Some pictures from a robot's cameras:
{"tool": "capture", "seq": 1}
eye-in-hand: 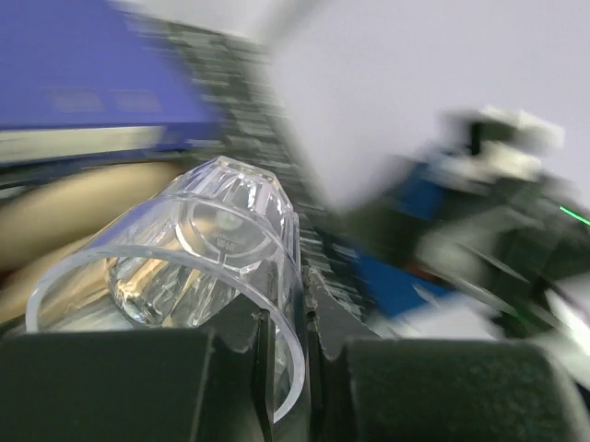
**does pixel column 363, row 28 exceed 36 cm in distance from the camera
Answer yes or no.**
Yes

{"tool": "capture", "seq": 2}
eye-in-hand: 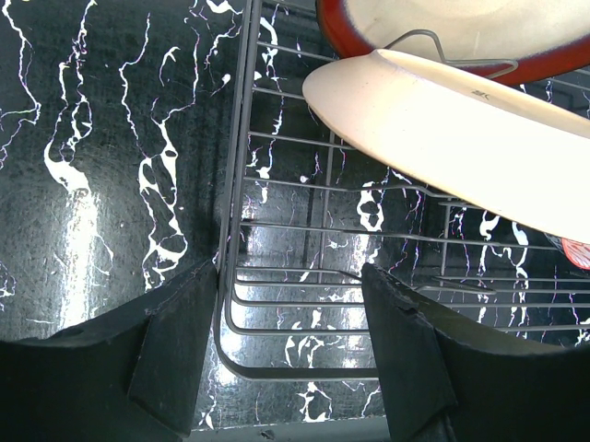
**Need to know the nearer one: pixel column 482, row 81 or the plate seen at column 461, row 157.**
The plate seen at column 461, row 157

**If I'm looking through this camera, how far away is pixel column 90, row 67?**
22.3 cm

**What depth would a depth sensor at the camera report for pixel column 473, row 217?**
33.0 cm

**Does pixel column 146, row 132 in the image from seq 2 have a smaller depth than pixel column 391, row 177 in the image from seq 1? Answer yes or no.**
Yes

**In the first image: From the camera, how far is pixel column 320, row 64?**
87.1 cm

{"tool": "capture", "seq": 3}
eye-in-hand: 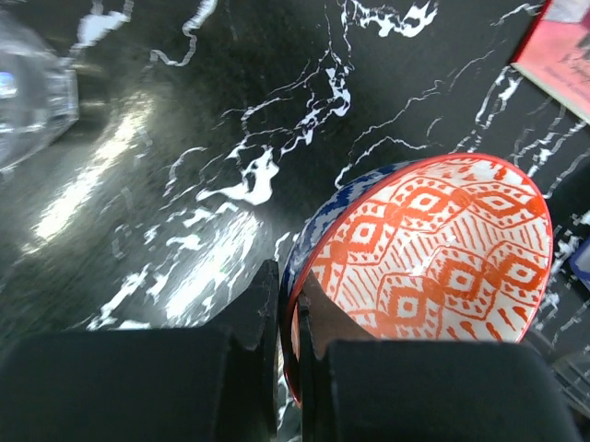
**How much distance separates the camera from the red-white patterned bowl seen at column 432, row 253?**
17.4 cm

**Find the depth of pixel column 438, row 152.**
26.7 cm

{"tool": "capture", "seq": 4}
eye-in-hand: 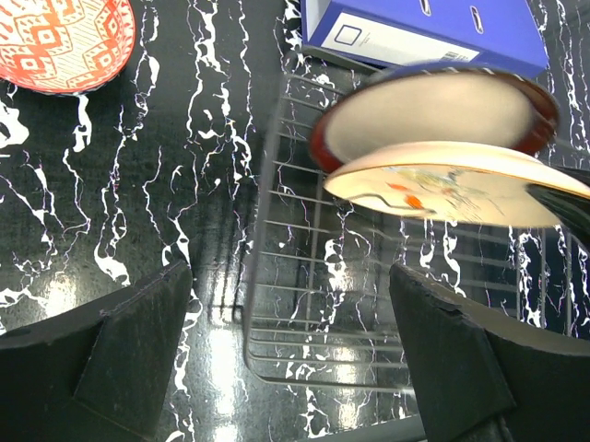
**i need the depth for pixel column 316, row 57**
41.1 cm

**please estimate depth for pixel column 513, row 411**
6.8 cm

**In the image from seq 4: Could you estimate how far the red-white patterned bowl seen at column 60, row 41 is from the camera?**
30.1 cm

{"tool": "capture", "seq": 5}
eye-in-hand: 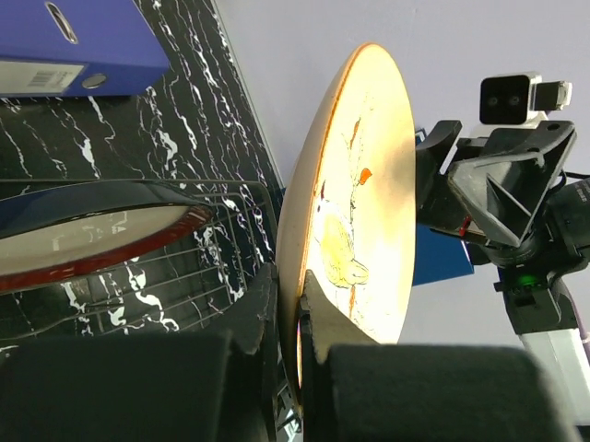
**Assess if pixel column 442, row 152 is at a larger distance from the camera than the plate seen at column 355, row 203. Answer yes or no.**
Yes

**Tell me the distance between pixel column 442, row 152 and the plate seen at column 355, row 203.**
13.9 cm

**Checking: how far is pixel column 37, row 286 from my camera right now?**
31.8 cm

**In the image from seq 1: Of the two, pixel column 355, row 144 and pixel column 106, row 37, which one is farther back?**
Pixel column 355, row 144

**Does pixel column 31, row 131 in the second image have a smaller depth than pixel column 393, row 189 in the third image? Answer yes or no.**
No

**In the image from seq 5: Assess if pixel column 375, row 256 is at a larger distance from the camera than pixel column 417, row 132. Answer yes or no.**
No

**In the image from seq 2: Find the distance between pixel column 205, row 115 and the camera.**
24.8 cm

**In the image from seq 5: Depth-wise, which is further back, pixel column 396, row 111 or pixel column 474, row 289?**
Pixel column 474, row 289

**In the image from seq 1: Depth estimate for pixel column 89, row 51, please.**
45.7 cm

